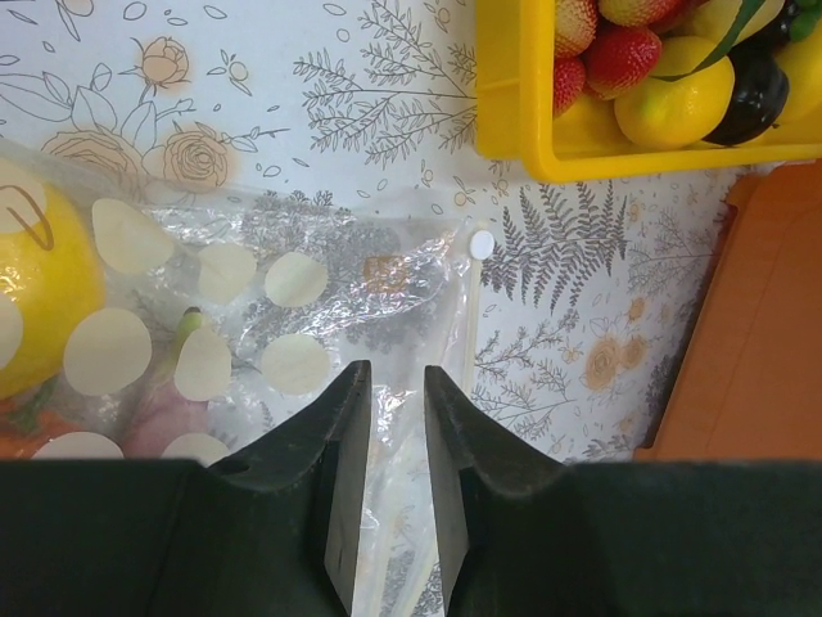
the lemon near 53,282 lateral position vs fingertips:
left by 9.7 centimeters
hand lateral shift for the yellow-green fruit near 800,58:
right by 30.1 centimeters
the yellow tray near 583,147 lateral side relative to the gripper:
right
the yellow tray forward offset from fingertips along the tool axis:
21.6 centimeters
